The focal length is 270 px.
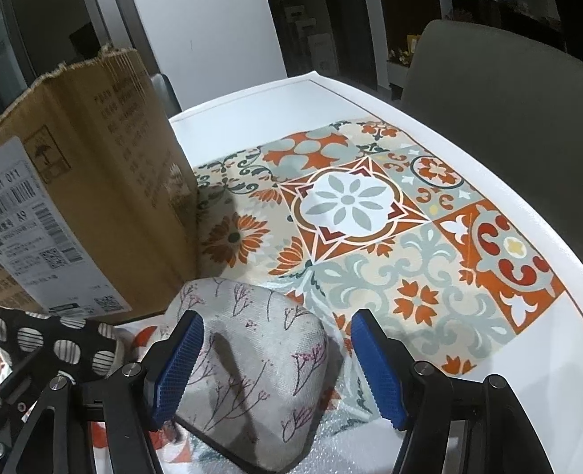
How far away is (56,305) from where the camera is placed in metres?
0.13

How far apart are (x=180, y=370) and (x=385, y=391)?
7.0cm

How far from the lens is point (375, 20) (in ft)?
5.74

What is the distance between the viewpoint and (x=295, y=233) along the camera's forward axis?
191 millimetres

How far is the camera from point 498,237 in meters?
0.15

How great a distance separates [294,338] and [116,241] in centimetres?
9.5

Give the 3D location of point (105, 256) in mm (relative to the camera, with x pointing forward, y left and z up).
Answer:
(117, 95, -10)

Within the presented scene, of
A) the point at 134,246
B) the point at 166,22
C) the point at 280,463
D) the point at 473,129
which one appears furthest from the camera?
the point at 166,22

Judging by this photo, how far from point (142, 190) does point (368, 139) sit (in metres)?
0.23

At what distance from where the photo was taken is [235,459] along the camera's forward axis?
0.291 ft

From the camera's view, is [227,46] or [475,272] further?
[227,46]

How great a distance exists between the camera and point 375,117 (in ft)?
0.99

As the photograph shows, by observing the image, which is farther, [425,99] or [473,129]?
[425,99]

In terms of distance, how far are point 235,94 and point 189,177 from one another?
360 millimetres

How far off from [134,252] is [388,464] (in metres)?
0.16

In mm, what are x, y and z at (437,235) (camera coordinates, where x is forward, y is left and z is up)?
(164, -97, 1)

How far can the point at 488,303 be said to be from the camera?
4.85 inches

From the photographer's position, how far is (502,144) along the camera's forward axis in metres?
0.22

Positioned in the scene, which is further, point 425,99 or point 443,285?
point 425,99

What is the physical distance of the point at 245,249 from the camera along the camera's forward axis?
0.19 meters

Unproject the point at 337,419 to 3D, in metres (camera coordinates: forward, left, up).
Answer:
(0.103, -0.022, -0.082)

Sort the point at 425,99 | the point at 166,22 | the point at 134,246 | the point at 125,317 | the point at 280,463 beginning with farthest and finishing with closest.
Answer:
the point at 166,22, the point at 425,99, the point at 125,317, the point at 134,246, the point at 280,463

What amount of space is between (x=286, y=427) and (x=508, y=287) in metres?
0.14
